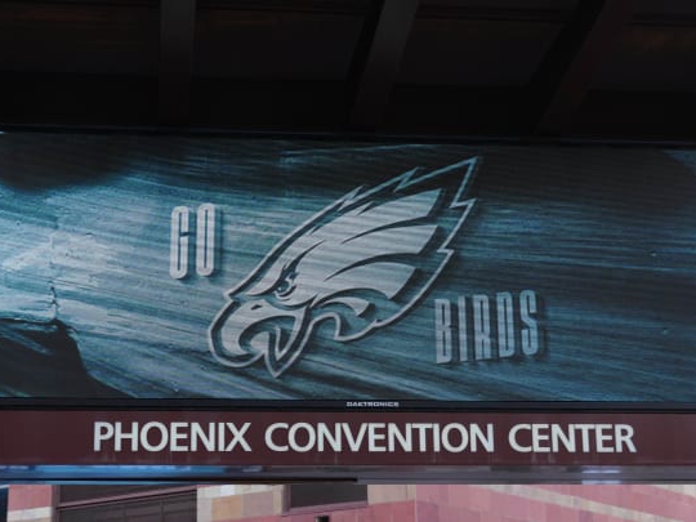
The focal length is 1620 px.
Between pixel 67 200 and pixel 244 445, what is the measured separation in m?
2.81

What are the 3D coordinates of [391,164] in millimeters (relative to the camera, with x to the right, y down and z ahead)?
(404, -904, 15173)

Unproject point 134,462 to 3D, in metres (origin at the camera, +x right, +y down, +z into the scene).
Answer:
(-1.85, 1.74, 14.03)

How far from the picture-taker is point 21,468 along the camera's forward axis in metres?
14.1

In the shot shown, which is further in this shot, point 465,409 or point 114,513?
point 114,513

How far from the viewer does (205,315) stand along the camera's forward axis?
14.6m

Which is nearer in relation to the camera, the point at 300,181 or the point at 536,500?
the point at 300,181

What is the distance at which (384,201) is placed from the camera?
49.4 ft

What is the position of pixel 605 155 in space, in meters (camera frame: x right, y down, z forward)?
(2.44, -1.00, 15.40)

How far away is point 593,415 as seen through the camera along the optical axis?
1452 centimetres

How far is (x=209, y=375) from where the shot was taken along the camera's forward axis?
14.4 m

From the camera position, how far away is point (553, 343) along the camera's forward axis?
14762mm

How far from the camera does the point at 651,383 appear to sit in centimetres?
1469

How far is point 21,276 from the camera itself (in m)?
14.5

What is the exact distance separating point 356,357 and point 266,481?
1.48 meters

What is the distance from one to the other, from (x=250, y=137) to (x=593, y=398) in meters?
3.96

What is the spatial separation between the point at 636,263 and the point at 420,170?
7.15 feet

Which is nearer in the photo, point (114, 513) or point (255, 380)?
point (255, 380)

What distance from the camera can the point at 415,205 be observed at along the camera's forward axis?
15095 mm

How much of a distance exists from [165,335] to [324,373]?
1455mm

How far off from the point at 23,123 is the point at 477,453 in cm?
515
